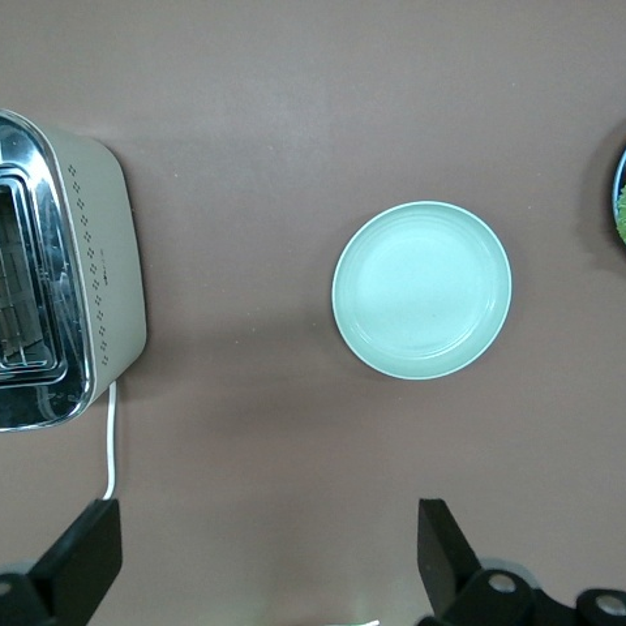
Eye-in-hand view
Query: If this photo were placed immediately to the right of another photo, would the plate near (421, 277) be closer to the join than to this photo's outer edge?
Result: No
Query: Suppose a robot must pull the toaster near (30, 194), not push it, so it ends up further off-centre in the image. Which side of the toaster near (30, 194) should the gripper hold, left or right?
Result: Left
